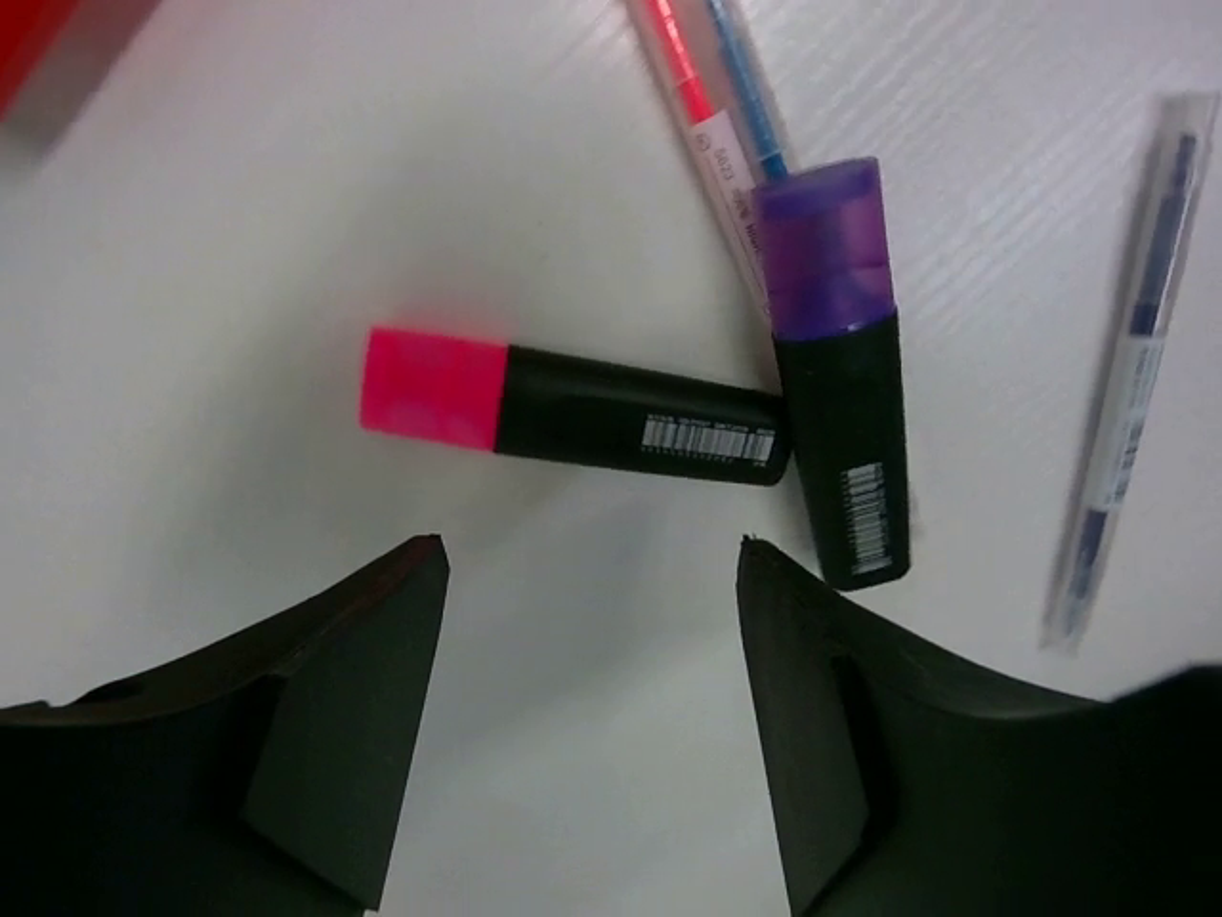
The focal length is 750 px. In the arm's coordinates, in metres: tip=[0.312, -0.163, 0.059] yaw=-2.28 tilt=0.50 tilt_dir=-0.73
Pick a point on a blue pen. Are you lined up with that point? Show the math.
Blue pen: at (1186, 132)
Spot straight below the gripper: (588, 473)
Offset right in the picture ≈ 0.137 m
Offset up in the picture ≈ 0.079 m
Picture right, in the arm's axes = (cos(yaw), sin(yaw)) = (cos(-2.28), sin(-2.28)) = (-0.651, -0.759)
Picture up, in the arm's axes = (-sin(yaw), cos(yaw)) = (0.759, -0.651)
Move = offset right * picture right + offset up * picture up = 0.137 * (-0.651, -0.759) + 0.079 * (0.759, -0.651) = (-0.029, -0.155) m
New position = tip + move = (0.312, -0.163) + (-0.029, -0.155) = (0.283, -0.318) m
Length of the move = sqrt((-0.029)^2 + (-0.155)^2) = 0.158 m
Lined up (within 0.02 m)? 0.158 >= 0.02, so no
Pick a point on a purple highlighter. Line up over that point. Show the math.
Purple highlighter: at (821, 214)
Spot straight below the gripper: (588, 473)
Offset right in the picture ≈ 0.049 m
Offset up in the picture ≈ 0.063 m
Picture right, in the arm's axes = (cos(yaw), sin(yaw)) = (cos(-2.28), sin(-2.28)) = (-0.651, -0.759)
Picture up, in the arm's axes = (-sin(yaw), cos(yaw)) = (0.759, -0.651)
Move = offset right * picture right + offset up * picture up = 0.049 * (-0.651, -0.759) + 0.063 * (0.759, -0.651) = (0.016, -0.078) m
New position = tip + move = (0.312, -0.163) + (0.016, -0.078) = (0.328, -0.241) m
Length of the move = sqrt(0.016^2 + (-0.078)^2) = 0.080 m
Already lined up (within 0.02 m)? 0.080 >= 0.02, so no
